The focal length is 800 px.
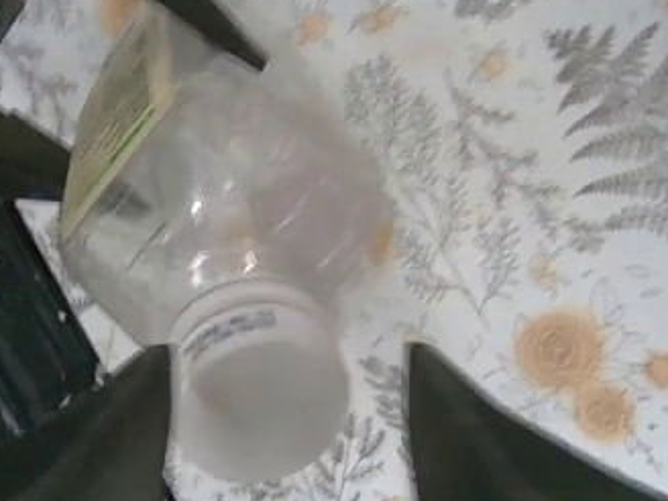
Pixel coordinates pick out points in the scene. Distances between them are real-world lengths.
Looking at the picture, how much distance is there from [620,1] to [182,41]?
24.5 cm

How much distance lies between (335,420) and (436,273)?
261 mm

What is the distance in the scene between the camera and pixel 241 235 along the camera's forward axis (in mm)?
203

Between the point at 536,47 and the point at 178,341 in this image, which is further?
the point at 536,47

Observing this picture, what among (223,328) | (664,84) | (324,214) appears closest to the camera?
(223,328)

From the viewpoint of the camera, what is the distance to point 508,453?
0.093 metres

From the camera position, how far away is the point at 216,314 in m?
0.172

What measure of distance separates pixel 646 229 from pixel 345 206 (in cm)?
24.8

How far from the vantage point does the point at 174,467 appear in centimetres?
46.3

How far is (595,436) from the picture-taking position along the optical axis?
0.433 metres

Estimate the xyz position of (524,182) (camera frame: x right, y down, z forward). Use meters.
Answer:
(0.097, -0.035, 0.416)

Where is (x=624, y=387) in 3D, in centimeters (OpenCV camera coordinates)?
(15.2, 7.3, 42.7)

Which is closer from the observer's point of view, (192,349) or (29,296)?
(192,349)

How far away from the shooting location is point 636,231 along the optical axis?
41.3 cm

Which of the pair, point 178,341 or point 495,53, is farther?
point 495,53

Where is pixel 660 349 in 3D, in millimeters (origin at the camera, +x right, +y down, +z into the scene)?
(169, 51, 422)

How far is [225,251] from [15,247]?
0.304 metres

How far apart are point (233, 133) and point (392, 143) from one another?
21.3 cm

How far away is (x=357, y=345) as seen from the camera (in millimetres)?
440

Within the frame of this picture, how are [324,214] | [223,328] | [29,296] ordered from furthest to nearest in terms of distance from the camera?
1. [29,296]
2. [324,214]
3. [223,328]

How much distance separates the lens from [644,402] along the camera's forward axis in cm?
42.7

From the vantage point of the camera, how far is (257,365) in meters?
0.165

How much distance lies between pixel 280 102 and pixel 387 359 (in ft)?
0.766
